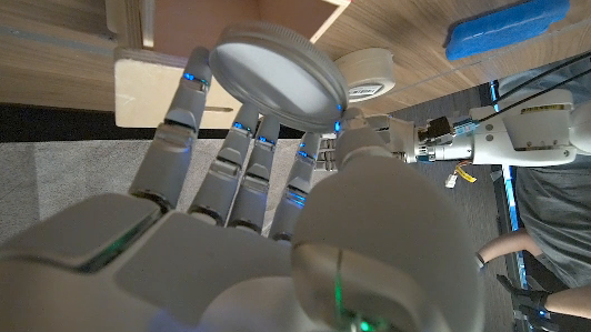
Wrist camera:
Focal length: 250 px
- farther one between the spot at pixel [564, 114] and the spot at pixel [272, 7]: The spot at pixel [564, 114]
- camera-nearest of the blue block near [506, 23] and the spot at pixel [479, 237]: The blue block near [506, 23]
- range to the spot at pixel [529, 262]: 153.6 cm
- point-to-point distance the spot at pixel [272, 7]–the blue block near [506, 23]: 35.4 cm
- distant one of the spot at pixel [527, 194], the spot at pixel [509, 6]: The spot at pixel [527, 194]
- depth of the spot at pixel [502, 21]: 36.3 cm
